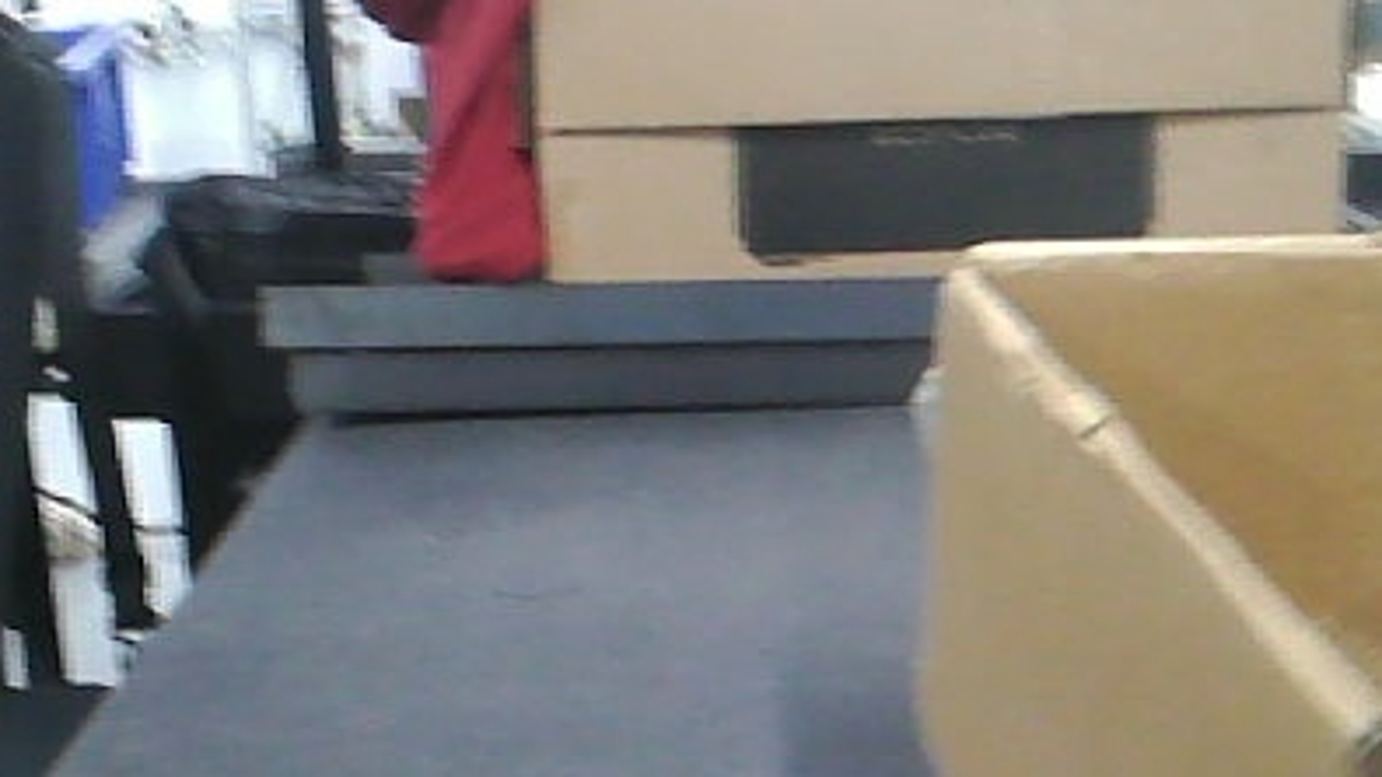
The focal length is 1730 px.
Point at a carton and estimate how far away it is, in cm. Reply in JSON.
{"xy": [795, 78], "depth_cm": 95.5}
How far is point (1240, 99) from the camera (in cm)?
96.1
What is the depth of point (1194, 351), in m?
0.519
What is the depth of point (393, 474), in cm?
92.1
